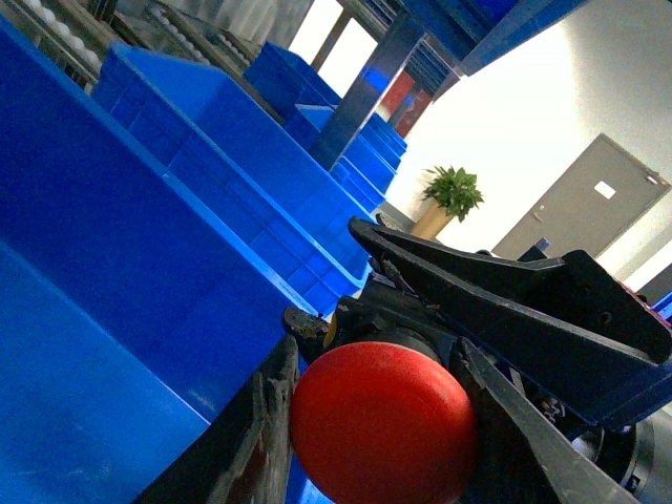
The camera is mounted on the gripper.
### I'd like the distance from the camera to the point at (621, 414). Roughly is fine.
Its depth is about 5 in.

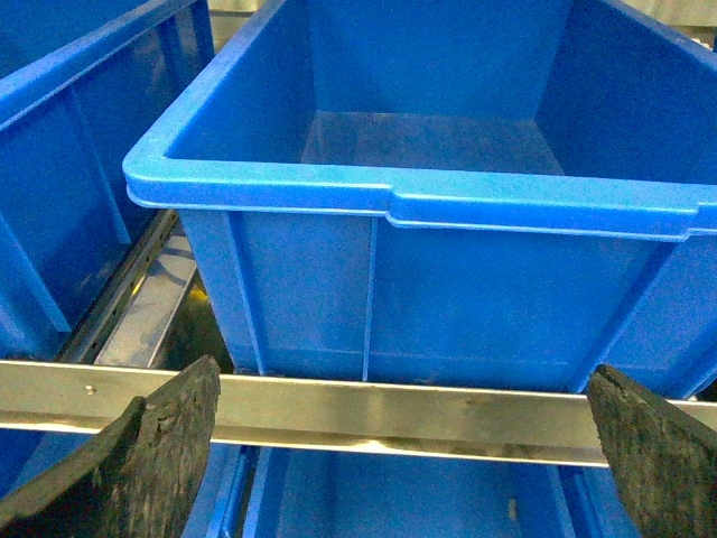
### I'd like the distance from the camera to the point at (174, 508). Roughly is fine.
Its depth is about 3 in.

